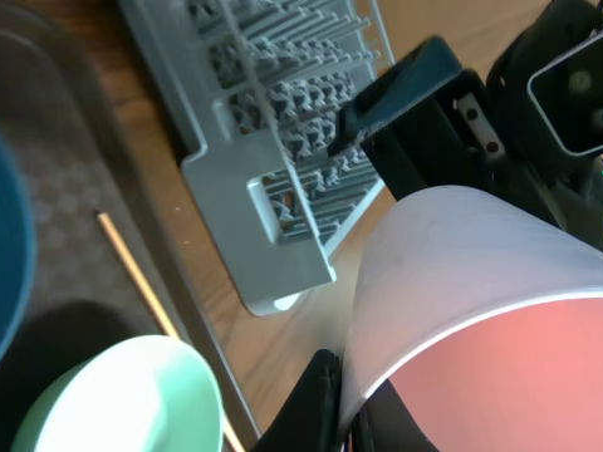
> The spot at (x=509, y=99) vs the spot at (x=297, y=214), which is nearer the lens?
the spot at (x=509, y=99)
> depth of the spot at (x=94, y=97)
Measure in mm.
309mm
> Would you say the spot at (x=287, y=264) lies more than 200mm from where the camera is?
yes
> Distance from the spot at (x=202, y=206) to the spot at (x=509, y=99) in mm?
271mm
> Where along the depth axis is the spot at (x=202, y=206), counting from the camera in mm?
376mm
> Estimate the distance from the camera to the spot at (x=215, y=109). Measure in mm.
335mm
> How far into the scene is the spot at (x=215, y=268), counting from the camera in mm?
382mm
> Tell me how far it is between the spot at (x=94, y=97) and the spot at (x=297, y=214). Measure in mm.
174mm
